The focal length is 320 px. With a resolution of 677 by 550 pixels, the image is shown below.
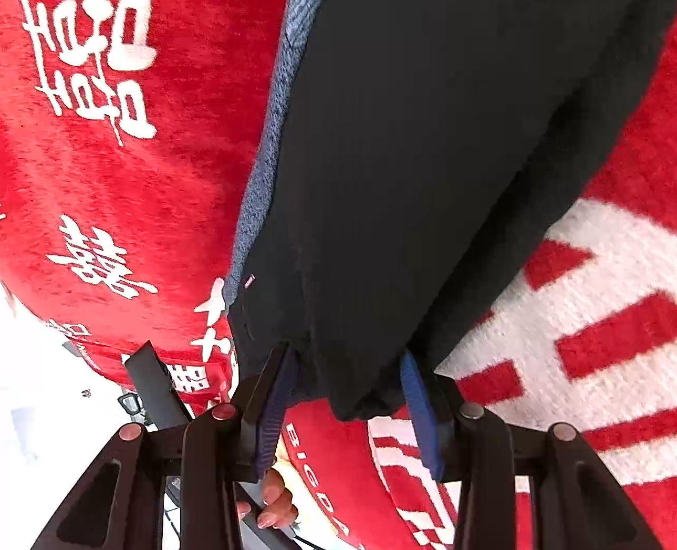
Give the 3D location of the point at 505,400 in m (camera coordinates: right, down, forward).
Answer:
(0.059, 0.045, 0.098)

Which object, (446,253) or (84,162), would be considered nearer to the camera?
(446,253)

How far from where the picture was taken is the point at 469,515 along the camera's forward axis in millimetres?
45

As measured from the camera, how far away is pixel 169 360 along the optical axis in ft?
2.683

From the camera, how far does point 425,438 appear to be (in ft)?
0.249

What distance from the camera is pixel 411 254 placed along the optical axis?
3.95 inches

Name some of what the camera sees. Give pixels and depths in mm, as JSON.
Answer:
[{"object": "pants", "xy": [432, 147], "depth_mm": 82}]

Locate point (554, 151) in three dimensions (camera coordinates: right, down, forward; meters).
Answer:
(0.052, -0.030, 0.062)

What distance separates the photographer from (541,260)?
0.262 ft

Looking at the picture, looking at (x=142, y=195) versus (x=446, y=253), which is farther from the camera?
(x=142, y=195)

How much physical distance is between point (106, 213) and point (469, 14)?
16.57 inches

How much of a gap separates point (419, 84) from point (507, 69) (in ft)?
0.088

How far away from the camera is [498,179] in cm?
7.2

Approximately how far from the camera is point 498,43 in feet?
0.189

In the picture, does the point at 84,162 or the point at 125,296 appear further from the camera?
the point at 125,296

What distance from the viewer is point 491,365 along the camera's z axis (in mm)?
102

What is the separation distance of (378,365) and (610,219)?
100 mm
